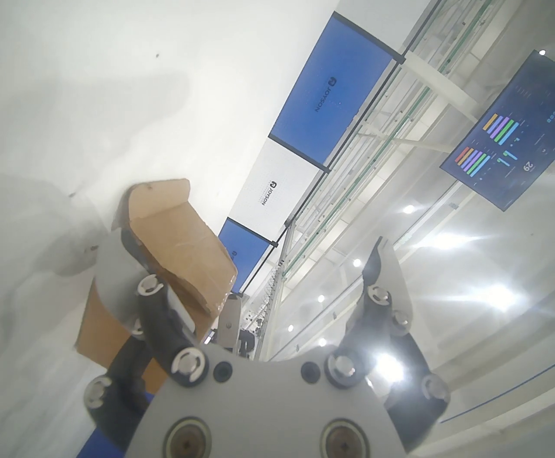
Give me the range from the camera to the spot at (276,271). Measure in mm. 6531
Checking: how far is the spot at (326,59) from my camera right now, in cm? 242.0
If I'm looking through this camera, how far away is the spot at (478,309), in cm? 357.1
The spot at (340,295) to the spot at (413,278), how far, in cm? 169.7
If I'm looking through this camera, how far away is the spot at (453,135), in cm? 342.9
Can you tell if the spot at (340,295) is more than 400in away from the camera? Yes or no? no
